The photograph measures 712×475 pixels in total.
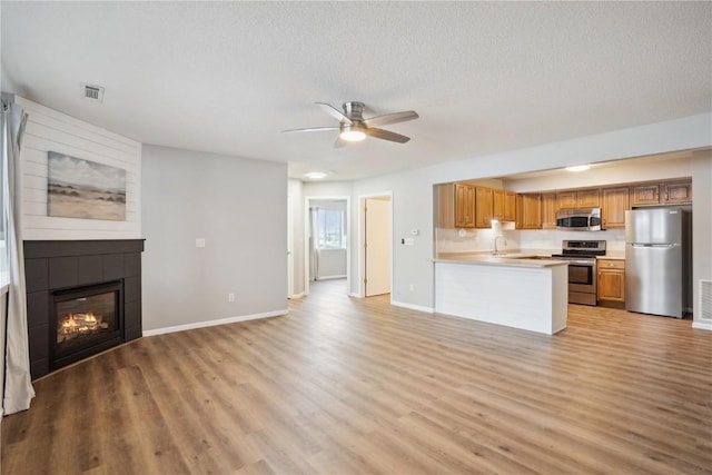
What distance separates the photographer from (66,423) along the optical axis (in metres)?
2.41

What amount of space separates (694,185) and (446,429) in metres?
5.14

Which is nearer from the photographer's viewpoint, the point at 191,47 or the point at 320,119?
the point at 191,47

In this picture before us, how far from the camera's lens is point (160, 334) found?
4539 mm

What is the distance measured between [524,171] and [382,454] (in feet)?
13.1

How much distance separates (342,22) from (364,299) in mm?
5648

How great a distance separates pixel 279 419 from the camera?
245cm

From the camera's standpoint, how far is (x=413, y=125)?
3697mm

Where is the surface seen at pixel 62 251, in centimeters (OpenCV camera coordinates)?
(-287, 14, 342)

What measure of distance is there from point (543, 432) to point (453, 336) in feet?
7.11

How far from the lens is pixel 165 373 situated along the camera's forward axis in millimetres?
3279

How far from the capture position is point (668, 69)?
98.0 inches

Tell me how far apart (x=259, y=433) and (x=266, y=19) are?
2.51 metres

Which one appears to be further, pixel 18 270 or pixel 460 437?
pixel 18 270

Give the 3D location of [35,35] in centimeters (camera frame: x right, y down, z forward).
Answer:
(-190, -120, 207)

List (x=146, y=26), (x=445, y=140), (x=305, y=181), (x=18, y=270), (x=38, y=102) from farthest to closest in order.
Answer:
(x=305, y=181)
(x=445, y=140)
(x=38, y=102)
(x=18, y=270)
(x=146, y=26)

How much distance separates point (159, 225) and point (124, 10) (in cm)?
322

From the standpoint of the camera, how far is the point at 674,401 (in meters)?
2.67

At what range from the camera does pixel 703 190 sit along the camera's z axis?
4691 millimetres

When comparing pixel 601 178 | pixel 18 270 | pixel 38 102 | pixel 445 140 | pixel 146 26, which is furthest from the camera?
pixel 601 178

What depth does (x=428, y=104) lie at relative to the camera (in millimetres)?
3117

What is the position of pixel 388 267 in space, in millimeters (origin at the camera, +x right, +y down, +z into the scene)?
(736, 674, 7836)

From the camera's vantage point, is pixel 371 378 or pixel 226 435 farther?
pixel 371 378
